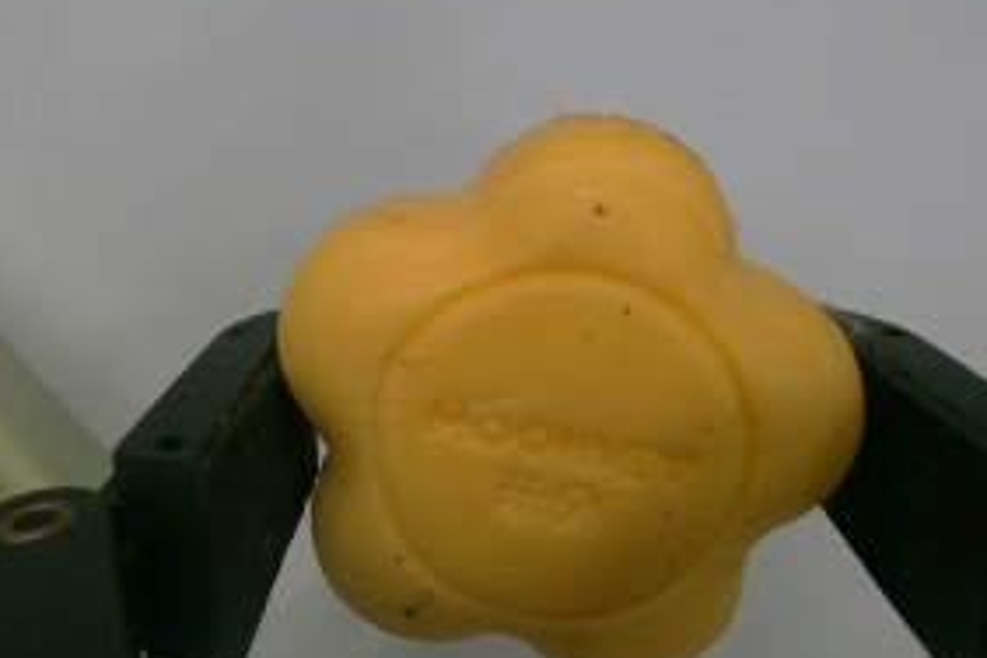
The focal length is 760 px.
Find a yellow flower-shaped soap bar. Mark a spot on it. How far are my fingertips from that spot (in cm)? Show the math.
Where the fingertips would meet: pixel (541, 365), depth ≈ 11.4 cm
Yellow flower-shaped soap bar: pixel (575, 386), depth ≈ 6.9 cm
Ahead = object depth - fingertip depth = 6.9 - 11.4 = -4.5 cm
Right of the fingertips ≈ -0.1 cm
Down from the fingertips ≈ -0.1 cm
Total distance = √(ahead² + right² + down²) = √((-4.5)² + (-0.1)² + (-0.1)²) = 4.5 cm
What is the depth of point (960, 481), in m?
0.070
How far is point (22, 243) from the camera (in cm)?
18.7
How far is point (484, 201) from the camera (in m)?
0.072
